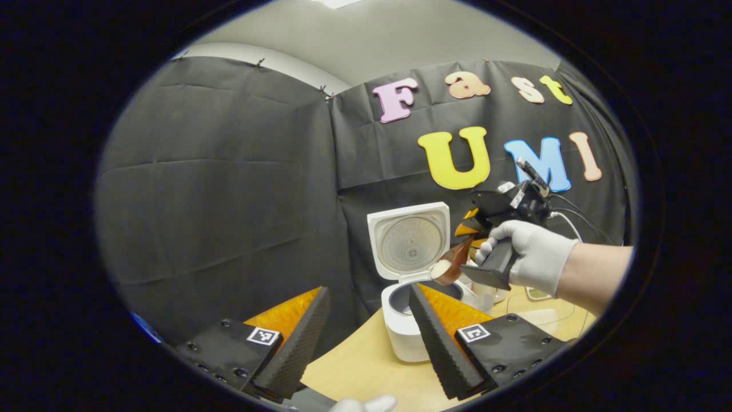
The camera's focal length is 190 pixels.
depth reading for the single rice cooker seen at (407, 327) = 30 centimeters
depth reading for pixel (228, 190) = 57 centimeters
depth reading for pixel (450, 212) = 81 centimeters
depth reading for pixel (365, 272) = 107 centimeters
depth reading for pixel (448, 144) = 79 centimeters
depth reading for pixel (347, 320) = 93 centimeters
